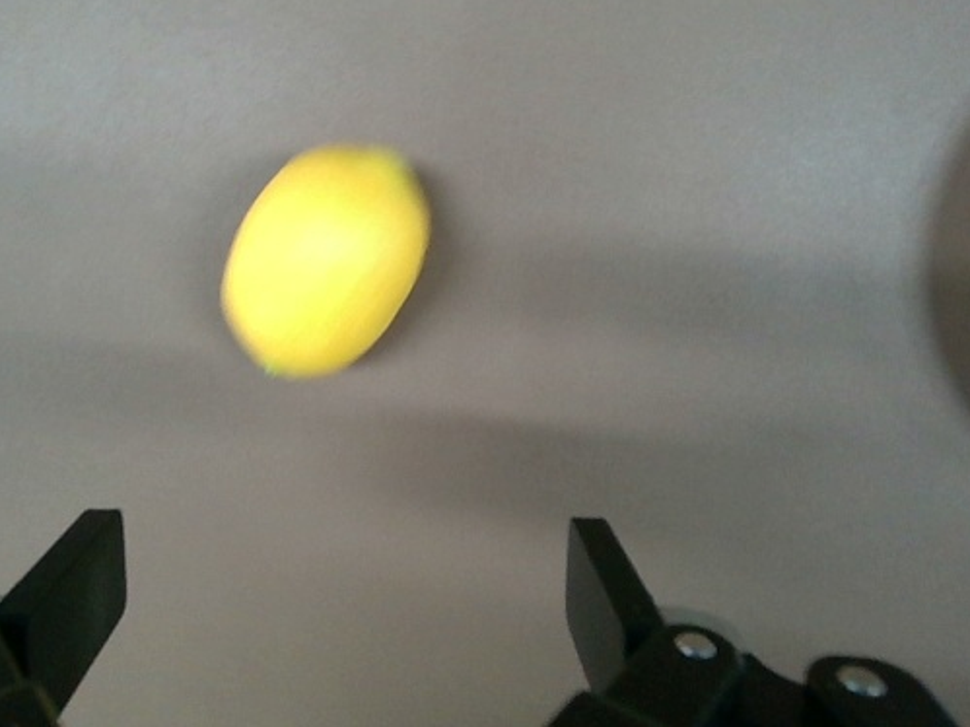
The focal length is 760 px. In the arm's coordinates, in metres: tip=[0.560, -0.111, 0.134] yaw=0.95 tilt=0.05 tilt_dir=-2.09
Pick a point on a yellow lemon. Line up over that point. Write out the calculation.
Yellow lemon: pixel (331, 245)
Where the gripper would land: (385, 390)
Error right in the image ≈ -0.011 m
Error up in the image ≈ 0.062 m
Image right, in the arm's axes = (cos(yaw), sin(yaw)) = (cos(0.95), sin(0.95)) = (0.582, 0.813)
Image up, in the arm's axes = (-sin(yaw), cos(yaw)) = (-0.813, 0.582)
Move = error right · image right + error up · image up = -0.011 · (0.582, 0.813) + 0.062 · (-0.813, 0.582) = (-0.057, 0.027) m
Goal = tip + move = (0.560, -0.111) + (-0.057, 0.027) = (0.503, -0.084) m
Distance to move = √((-0.057)² + 0.027²) = 0.063 m
Already lined up (within 0.02 m)? 0.063 ≥ 0.02, so no
